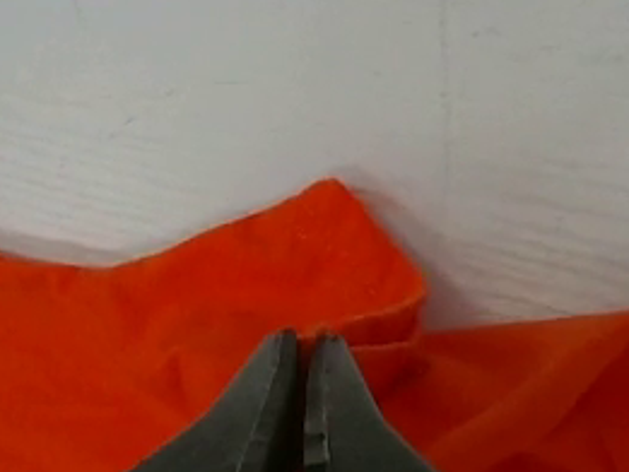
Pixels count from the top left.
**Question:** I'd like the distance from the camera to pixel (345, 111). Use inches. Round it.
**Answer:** Its depth is about 10 in.

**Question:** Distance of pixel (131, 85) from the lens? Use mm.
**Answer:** It's 287 mm away.

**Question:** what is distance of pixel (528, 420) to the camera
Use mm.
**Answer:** Close to 221 mm.

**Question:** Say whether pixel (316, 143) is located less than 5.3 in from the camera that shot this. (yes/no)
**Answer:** no

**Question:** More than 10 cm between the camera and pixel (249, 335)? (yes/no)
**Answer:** yes

